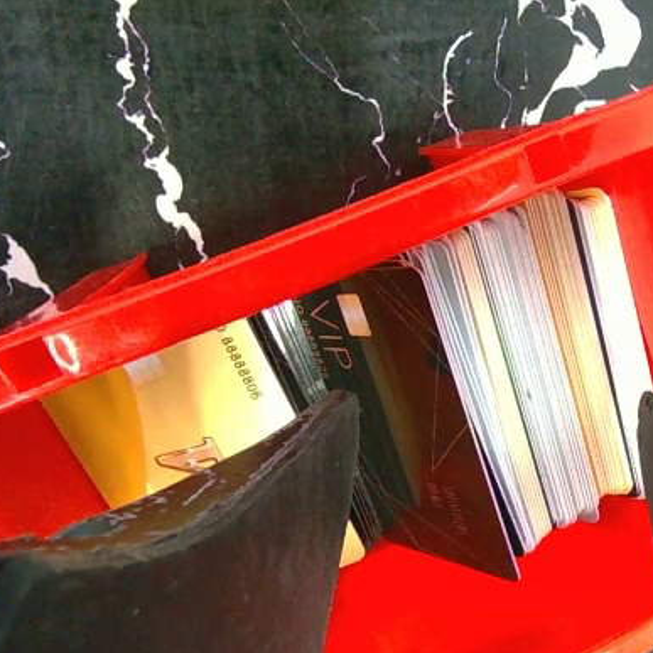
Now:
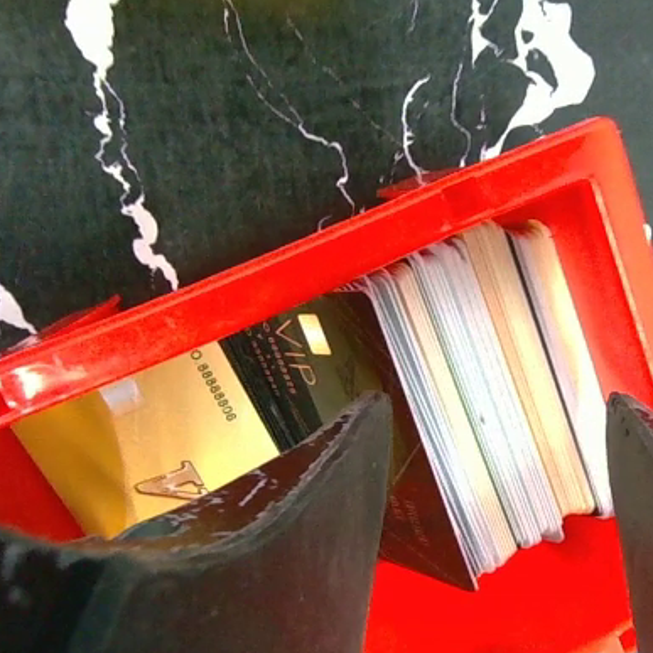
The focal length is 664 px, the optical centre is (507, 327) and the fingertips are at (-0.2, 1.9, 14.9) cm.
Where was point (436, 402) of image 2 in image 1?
[485, 382]
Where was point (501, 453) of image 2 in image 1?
[546, 434]
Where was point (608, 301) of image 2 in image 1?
out of view
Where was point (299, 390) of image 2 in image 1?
[332, 373]
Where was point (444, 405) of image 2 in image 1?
[493, 385]
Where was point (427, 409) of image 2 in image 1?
[475, 389]
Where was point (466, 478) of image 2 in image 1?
[510, 460]
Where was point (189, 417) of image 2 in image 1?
[213, 393]
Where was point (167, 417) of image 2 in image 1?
[190, 392]
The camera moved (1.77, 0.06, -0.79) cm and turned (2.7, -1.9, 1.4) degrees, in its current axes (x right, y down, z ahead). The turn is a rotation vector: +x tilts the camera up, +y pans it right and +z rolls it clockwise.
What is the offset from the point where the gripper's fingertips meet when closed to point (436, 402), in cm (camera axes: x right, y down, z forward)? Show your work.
Same point in image 1: (485, 382)
Lens distortion: small
Corrected for the turn = (485, 382) rotated by (-2.7, 1.9, -1.4) degrees = (509, 414)
Disparity in x = 509 - 436 = 73 px
Pixels from centre = 509 - 507 = 2 px
Depth = (focal length * move right - pixels from centre * move ahead) / disparity = (664 * 1.77 - 2 * (-0.79)) / 73 = (1175.28 - (-1.58)) / 73 = 1176.86 / 73 = 16.1 cm
Right of the camera = (x - centre x) * depth / focal length = (436 - 507) * 16.1 / 664 = -1.7 cm
Down from the camera = (y - centre y) * depth / focal length = (402 - 327) * 16.1 / 664 = 1.8 cm
From the fingertips = (right, down, depth) - fingertips = (-1.7, 1.8, 16.1) - (-0.2, 1.9, 14.9) = (-1.5, -0.1, 1.2) cm
Would closing now pinch that exact spot? maybe
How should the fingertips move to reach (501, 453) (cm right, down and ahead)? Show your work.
Same point in image 1: (546, 434)
Lens distortion: small
Corrected for the turn = (546, 434) rotated by (-2.7, 1.9, -1.4) degrees = (572, 465)
Disparity in x = 572 - 501 = 71 px
Pixels from centre = 572 - 507 = 65 px
Depth = (focal length * move right - pixels from centre * move ahead) / disparity = (664 * 1.77 - 65 * (-0.79)) / 71 = (1175.28 - (-51.35)) / 71 = 1226.63 / 71 = 17.3 cm
Right of the camera = (x - centre x) * depth / focal length = (501 - 507) * 17.3 / 664 = -0.2 cm
Down from the camera = (y - centre y) * depth / focal length = (453 - 327) * 17.3 / 664 = 3.3 cm
From the fingertips = (right, down, depth) - fingertips = (-0.2, 3.3, 17.3) - (-0.2, 1.9, 14.9) = (0.0, 1.4, 2.4) cm
Would closing now pinch that exact spot? no
